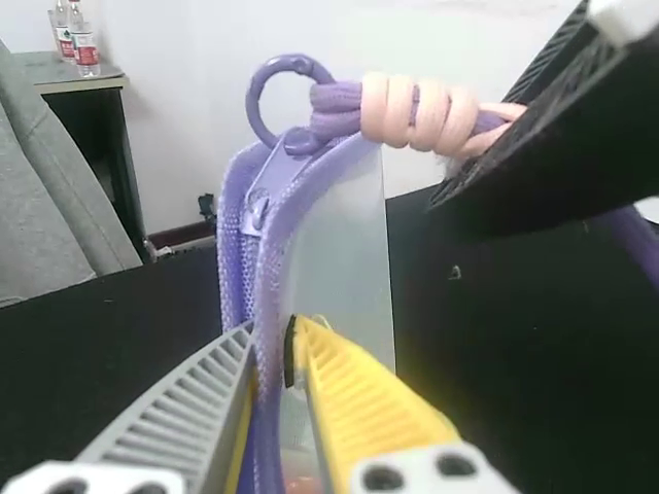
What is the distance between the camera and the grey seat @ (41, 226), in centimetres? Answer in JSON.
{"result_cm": 60.2}
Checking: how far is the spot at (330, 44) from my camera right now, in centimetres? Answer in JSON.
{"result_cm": 101.0}
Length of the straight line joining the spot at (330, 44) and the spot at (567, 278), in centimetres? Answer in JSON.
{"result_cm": 75.5}
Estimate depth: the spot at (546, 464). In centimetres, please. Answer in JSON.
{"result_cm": 28.4}
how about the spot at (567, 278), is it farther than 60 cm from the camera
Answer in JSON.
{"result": false}
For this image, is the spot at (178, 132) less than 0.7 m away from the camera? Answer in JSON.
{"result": false}
